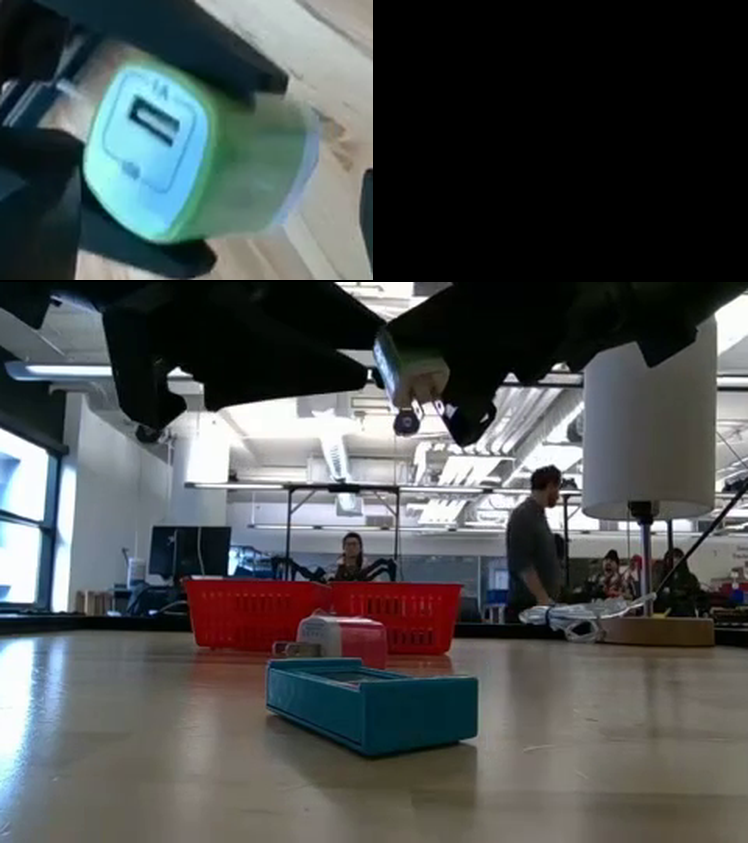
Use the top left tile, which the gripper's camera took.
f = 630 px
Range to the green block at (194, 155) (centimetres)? 10
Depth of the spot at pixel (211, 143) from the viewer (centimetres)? 10
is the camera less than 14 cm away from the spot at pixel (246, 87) yep
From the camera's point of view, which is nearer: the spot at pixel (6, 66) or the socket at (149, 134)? socket at (149, 134)
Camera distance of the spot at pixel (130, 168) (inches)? 4
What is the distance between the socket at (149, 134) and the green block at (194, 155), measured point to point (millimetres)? 10
